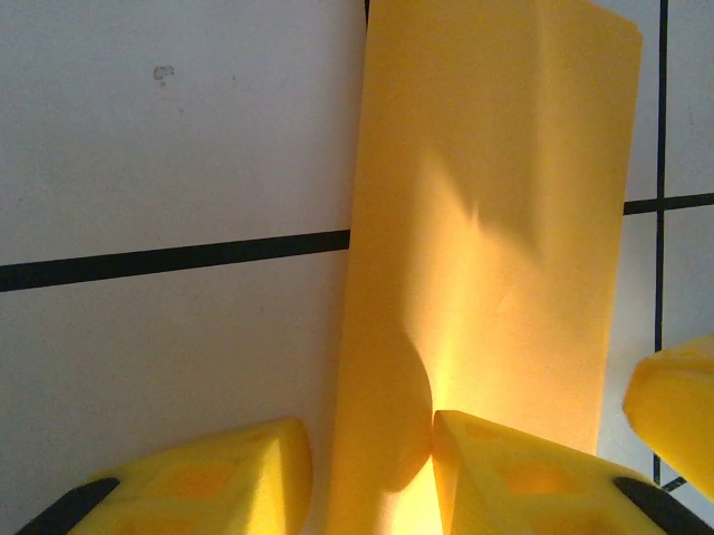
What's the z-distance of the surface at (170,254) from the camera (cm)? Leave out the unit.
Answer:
7.3
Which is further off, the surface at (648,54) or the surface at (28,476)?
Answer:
surface at (648,54)
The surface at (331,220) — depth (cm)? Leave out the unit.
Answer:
8.5
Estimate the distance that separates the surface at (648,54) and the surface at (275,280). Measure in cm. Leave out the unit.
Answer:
12.2
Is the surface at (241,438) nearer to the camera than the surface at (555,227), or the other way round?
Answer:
surface at (241,438)
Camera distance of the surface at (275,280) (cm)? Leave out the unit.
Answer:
8.1
